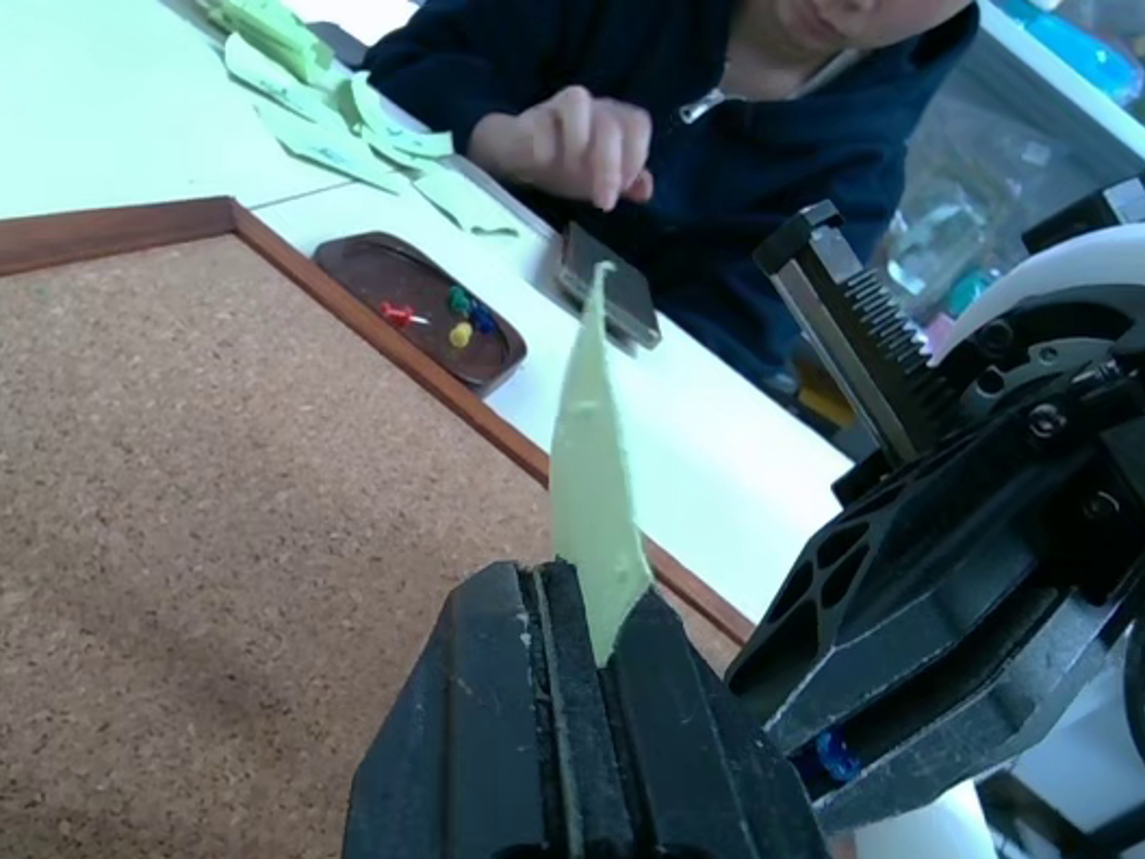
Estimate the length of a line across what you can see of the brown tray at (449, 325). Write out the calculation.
Actual span ~ 9.7 cm
Endpoints: (341, 238), (510, 374)
Span in the image = sqrt((510 - 341)**2 + (374 - 238)**2) = 217 px
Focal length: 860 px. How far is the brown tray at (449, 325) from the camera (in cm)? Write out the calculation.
Depth = focal length * actual span / span in the image = 860 * 9.7 / 217 = 38.4 cm
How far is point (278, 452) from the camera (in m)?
0.235
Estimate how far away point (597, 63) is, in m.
0.663
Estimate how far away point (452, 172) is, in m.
0.612
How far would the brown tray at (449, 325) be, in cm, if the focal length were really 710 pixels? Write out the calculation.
Depth = focal length * actual span / span in the image = 710 * 9.7 / 217 = 31.7 cm
